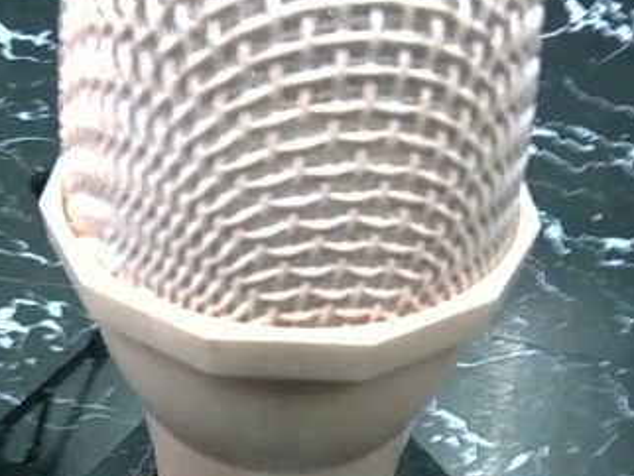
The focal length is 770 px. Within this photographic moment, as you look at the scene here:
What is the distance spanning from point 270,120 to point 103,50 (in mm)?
16

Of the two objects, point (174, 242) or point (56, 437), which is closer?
point (174, 242)

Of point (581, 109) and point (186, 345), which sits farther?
point (581, 109)

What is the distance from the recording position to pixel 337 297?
0.229 feet

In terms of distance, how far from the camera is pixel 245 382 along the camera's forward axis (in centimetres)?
7.3

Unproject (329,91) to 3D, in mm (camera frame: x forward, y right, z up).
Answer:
(65, 1, 12)

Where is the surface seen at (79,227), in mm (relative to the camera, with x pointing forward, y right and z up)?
(76, -24, 1)

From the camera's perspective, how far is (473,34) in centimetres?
6.8

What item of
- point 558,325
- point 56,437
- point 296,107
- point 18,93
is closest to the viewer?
point 296,107

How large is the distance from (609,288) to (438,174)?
1.438 feet

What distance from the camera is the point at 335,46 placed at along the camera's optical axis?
6.4cm

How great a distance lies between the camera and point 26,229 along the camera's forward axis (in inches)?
18.35

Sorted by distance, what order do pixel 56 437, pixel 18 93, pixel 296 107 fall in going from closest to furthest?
pixel 296 107 < pixel 56 437 < pixel 18 93

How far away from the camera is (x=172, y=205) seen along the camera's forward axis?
0.069m

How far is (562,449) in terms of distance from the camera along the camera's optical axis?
43.5 centimetres

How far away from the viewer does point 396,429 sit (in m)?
0.084

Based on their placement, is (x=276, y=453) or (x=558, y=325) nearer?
(x=276, y=453)

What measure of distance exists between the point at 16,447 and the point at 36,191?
15.6cm

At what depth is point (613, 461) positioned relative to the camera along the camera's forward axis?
1.425ft

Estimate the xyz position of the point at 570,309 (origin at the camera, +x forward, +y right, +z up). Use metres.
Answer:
(0.467, 0.152, -0.044)

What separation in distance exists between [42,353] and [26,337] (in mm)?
14

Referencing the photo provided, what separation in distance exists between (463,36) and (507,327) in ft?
1.353

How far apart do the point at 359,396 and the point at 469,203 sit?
0.84 inches
